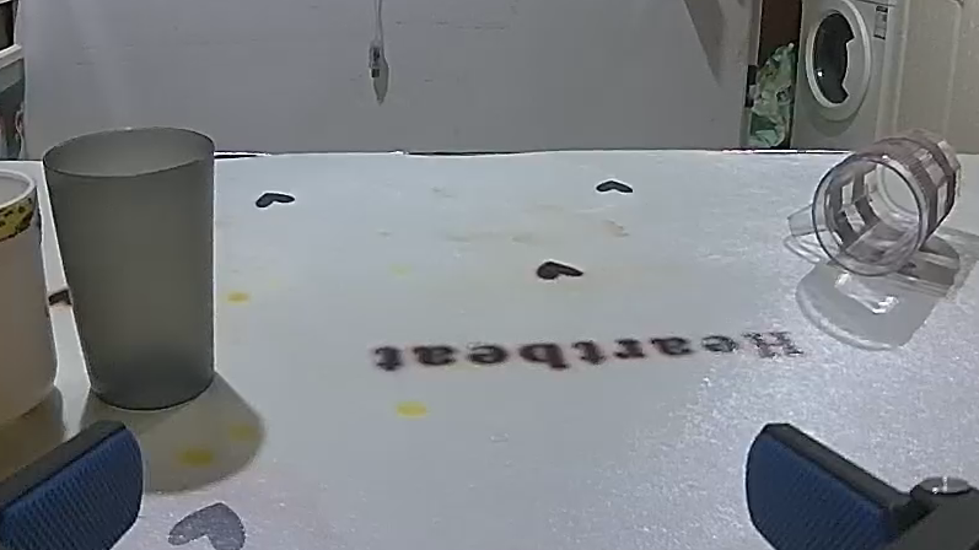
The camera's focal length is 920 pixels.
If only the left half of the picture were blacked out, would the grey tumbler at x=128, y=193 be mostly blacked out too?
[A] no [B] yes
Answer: [B]
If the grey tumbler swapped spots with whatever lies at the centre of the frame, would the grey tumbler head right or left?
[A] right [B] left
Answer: [A]
